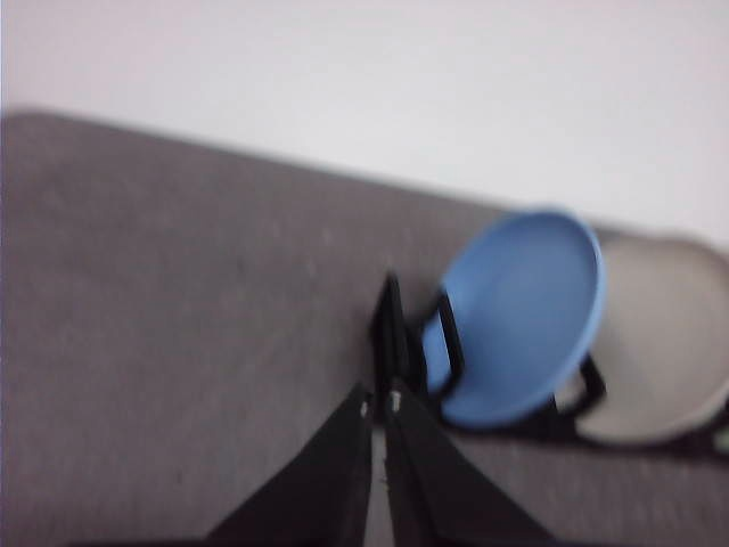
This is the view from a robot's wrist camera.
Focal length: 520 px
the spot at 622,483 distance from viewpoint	46 cm
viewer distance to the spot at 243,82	72 cm
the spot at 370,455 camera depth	11 cm
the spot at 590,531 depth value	41 cm
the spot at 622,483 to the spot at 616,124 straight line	54 cm
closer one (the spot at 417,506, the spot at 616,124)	The spot at 417,506
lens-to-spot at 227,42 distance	69 cm
